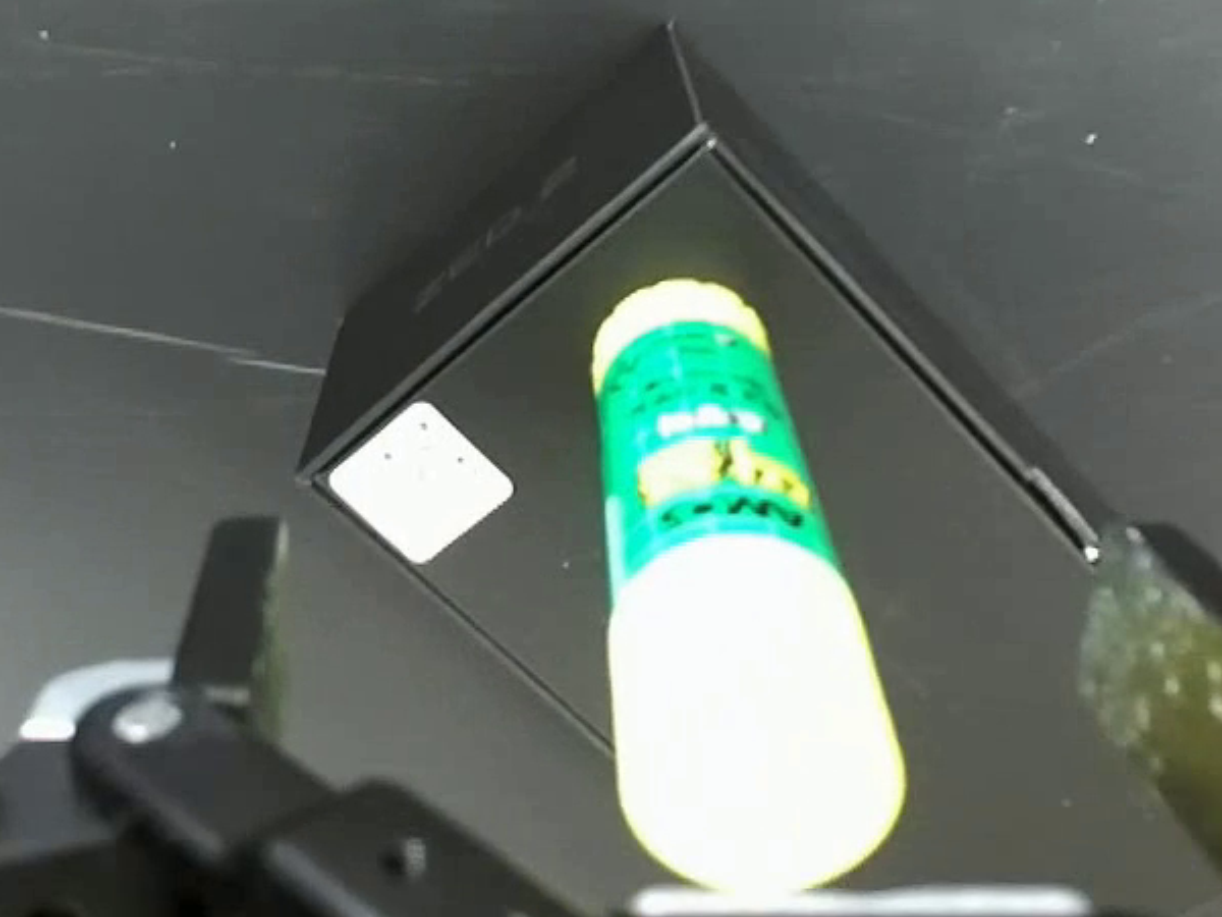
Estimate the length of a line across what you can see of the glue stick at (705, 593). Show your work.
Real size ~ 3.1 cm
Endpoints: (609, 621), (836, 556)
Apparent size = sqrt((836 - 609)**2 + (621 - 556)**2) = 236 px
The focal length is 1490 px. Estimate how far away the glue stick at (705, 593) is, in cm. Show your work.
Depth = focal length * real size / apparent size = 1490 * 3.1 / 236 = 19.6 cm
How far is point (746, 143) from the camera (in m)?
0.268
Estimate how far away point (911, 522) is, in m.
0.273
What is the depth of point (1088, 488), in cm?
34.7
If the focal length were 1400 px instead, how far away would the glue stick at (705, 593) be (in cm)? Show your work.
Depth = focal length * real size / apparent size = 1400 * 3.1 / 236 = 18.4 cm
